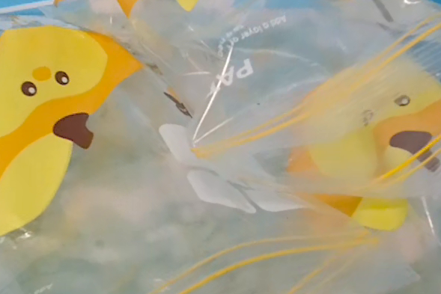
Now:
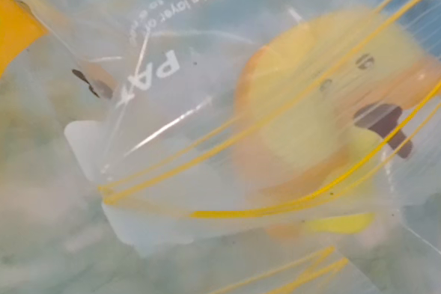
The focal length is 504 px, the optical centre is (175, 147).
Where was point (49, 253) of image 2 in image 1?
[132, 242]
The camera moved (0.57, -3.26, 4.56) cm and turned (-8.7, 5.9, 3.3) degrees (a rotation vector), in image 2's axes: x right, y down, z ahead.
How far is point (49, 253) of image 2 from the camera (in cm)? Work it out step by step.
Same point in image 1: (132, 242)
Lens distortion: small, but non-square pixels can throw off triangulation
Depth ≈ 20.3 cm
